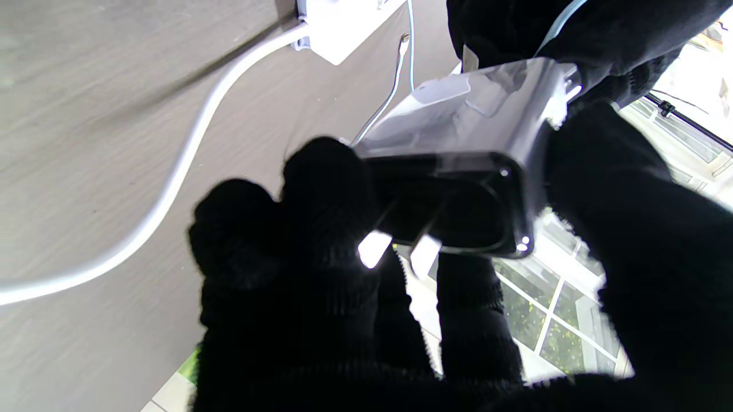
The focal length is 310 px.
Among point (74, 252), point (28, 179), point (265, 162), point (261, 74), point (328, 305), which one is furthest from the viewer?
point (265, 162)

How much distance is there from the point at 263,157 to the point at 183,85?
0.376 ft

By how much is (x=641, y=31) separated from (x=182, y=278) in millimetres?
333

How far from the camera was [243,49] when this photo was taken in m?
0.176

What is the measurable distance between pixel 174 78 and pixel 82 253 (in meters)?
0.106

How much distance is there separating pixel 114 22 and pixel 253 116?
0.110m

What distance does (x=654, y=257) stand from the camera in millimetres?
54

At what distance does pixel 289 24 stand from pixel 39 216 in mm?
161

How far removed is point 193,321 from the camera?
35.4cm

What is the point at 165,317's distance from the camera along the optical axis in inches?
11.41

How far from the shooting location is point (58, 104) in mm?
114

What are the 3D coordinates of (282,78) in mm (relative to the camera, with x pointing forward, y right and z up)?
(225, -67, 91)

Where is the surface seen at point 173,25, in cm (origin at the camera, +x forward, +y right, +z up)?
(13.3, -8.7, 7.7)

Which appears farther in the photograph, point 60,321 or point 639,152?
point 60,321

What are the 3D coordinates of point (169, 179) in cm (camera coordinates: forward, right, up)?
(13.5, -8.9, 1.1)

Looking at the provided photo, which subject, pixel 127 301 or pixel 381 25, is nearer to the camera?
pixel 127 301

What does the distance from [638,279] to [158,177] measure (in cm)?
21.4

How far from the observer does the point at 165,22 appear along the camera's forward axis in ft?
0.425

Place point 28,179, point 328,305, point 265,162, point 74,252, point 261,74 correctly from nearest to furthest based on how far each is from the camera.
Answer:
point 328,305 < point 28,179 < point 74,252 < point 261,74 < point 265,162

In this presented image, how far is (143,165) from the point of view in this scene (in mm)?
164

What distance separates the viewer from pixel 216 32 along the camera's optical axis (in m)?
0.154

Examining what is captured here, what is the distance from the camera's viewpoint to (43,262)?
0.483 ft

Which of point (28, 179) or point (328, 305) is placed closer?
point (328, 305)
